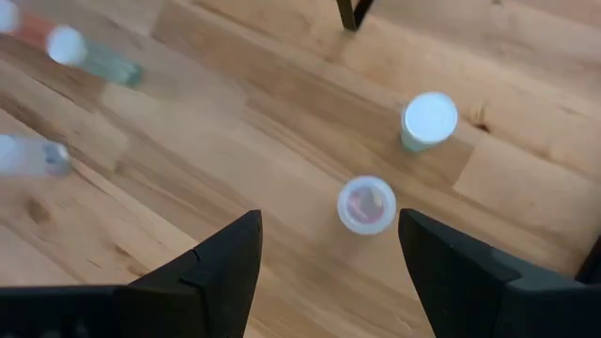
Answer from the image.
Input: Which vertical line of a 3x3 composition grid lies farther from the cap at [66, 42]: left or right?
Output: Right
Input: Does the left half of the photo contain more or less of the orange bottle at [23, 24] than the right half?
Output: More
